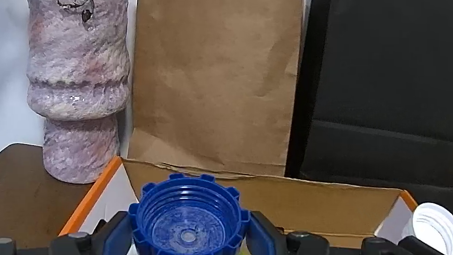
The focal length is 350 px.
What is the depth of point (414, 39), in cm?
31.5
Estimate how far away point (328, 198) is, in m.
0.355
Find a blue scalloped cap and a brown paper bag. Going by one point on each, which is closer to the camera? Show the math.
Blue scalloped cap: at (190, 223), depth ≈ 15.3 cm
Brown paper bag: at (216, 47), depth ≈ 39.8 cm
Depths: 15.3 < 39.8
Closer to the camera: blue scalloped cap
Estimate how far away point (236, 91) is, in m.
0.404
